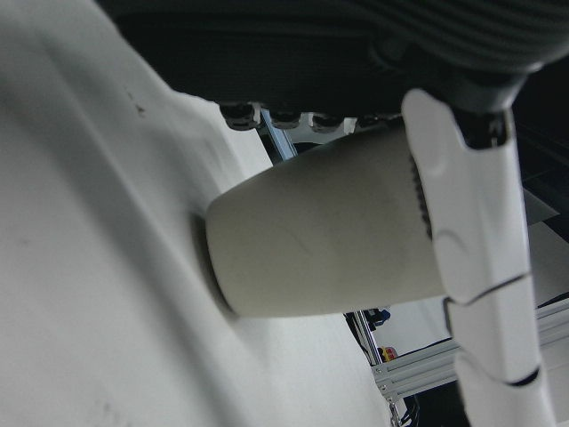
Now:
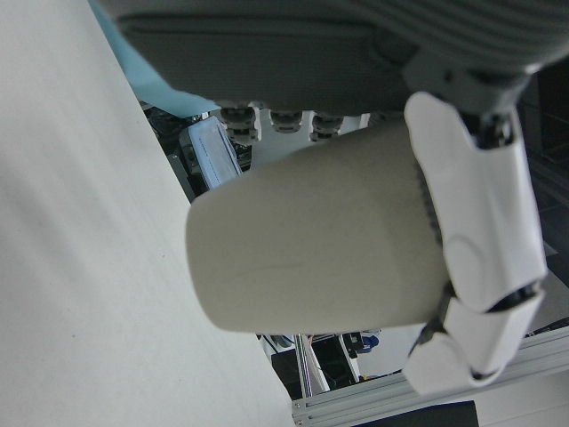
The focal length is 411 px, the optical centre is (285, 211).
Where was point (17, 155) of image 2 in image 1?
hidden
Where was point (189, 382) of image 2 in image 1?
[325, 344]
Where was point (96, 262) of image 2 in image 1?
hidden
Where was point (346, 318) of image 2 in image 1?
moved
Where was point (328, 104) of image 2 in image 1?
on the gripper
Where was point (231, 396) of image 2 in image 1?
[345, 360]
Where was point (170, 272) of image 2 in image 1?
hidden
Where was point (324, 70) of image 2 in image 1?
on the gripper
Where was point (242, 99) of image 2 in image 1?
on the gripper
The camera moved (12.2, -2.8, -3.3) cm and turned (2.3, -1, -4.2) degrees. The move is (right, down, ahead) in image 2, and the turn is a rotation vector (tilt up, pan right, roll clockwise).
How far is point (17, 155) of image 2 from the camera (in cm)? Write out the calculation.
Match in image 1: hidden, so can't triangulate
Estimated depth ≈ 26.6 cm
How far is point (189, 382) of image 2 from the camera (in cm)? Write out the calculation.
Match in image 1: (325, 344)
Lens distortion: small
Without the rotation = (325, 344) rotated by (-2.3, 1, 4.2) degrees = (322, 366)
Shift in x = 322 - 189 = 133 px
Pixels from centre = 322 - 285 = 37 px
Depth = (focal length · move right - pixels from centre · move ahead) / shift = (411 · 12.2 - 37 · (-3.3)) / 133 = (5014.2 - (-122.1)) / 133 = 5136.3 / 133 = 38.6 cm
